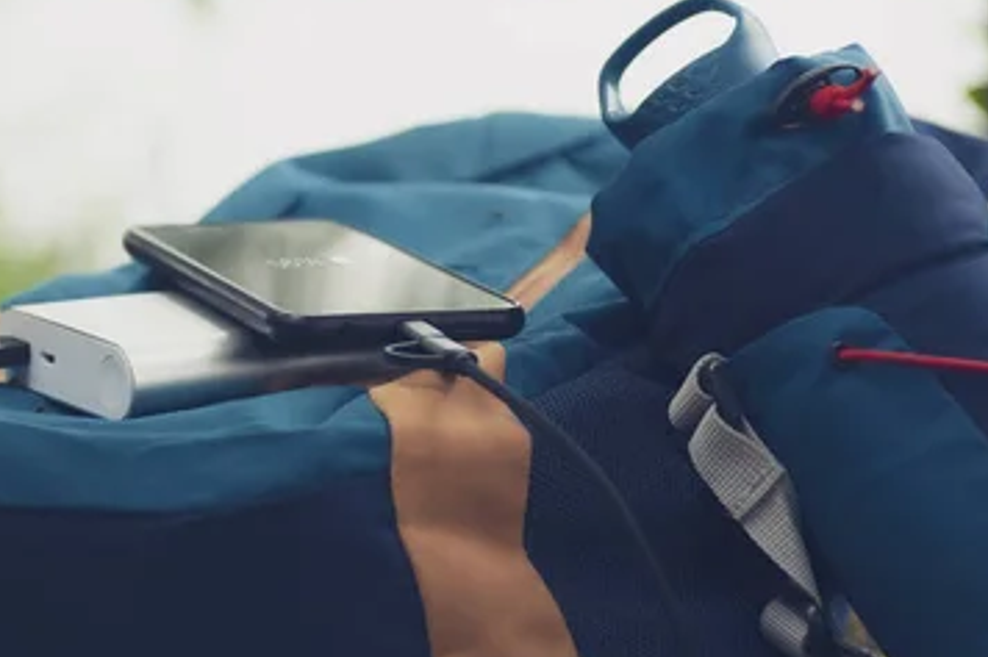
(1) Depth to the spot at (323,464), please. Report lengths in m. Answer in a sentence.
Solution: In this image, the depth of the spot at (323,464) is roughly 0.985 metres.
(2) What's the depth to the silver power bank at (162,356) (m)? Answer in a sentence.
Solution: Relative to the camera, the silver power bank at (162,356) sits at a depth of 1.025 metres.
(3) Tell me the distance from the viewpoint to the webbing strap at (745,478). Report lengths in m. Answer in a sentence.
Solution: The webbing strap at (745,478) has a depth from the camera of 1.013 metres.
(4) Would you say the smartphone at (320,281) sits under 3 metres away from the camera?
Solution: yep
